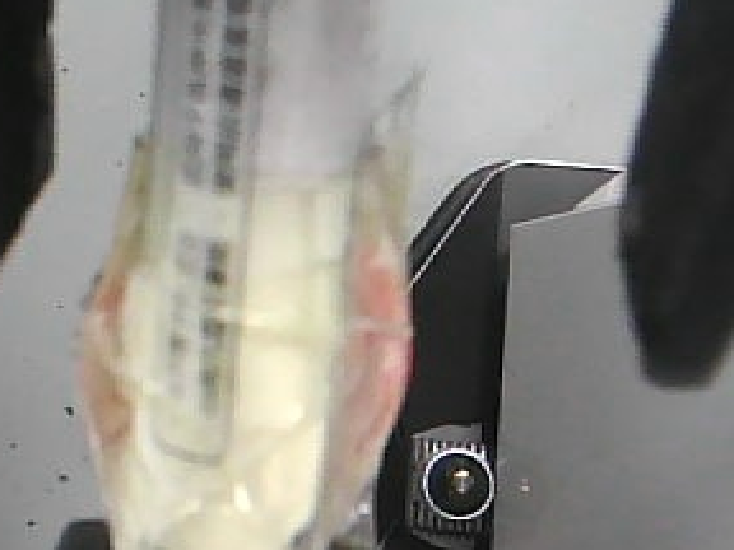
[INFO] viewer distance to the spot at [630, 413]: 0.711 metres
[INFO] straight-line distance the spot at [217, 159] to the spot at [143, 373]: 0.018 metres
[INFO] the spot at [635, 212] depth: 0.080 metres
[INFO] camera range to the spot at [151, 472]: 0.091 metres
[INFO] real distance the spot at [630, 413] to the spot at [151, 472]: 0.642 metres
[INFO] estimated 3D distance, the spot at [635, 212] to the spot at [207, 525]: 0.038 metres
